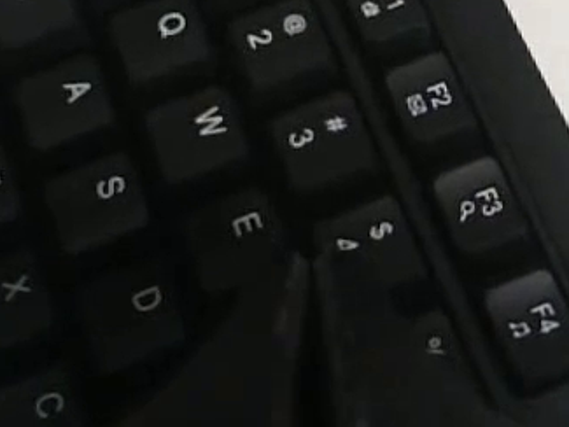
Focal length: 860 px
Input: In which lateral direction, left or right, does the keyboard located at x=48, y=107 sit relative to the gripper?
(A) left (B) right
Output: A
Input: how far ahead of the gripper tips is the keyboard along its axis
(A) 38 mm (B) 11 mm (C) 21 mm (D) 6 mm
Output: A
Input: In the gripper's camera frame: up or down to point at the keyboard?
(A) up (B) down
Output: A
